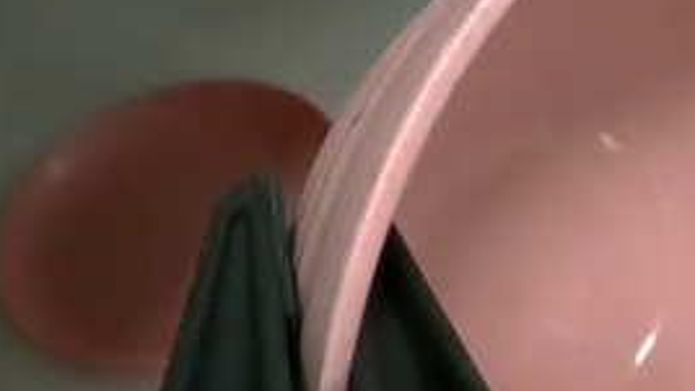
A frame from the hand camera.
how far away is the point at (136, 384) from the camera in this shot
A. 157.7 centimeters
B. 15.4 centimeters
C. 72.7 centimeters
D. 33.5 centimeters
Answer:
D. 33.5 centimeters
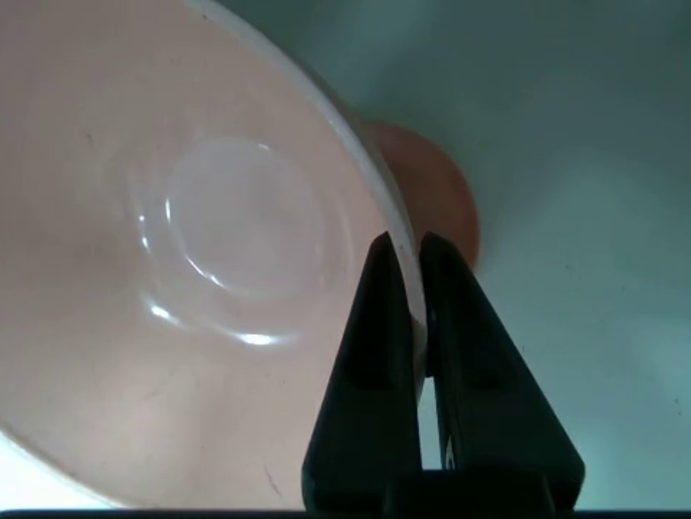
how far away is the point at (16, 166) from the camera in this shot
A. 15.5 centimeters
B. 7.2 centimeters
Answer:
A. 15.5 centimeters
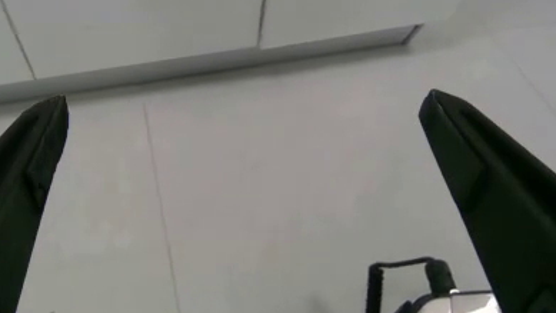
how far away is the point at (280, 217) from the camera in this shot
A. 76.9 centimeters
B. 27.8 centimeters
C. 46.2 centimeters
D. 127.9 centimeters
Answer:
A. 76.9 centimeters
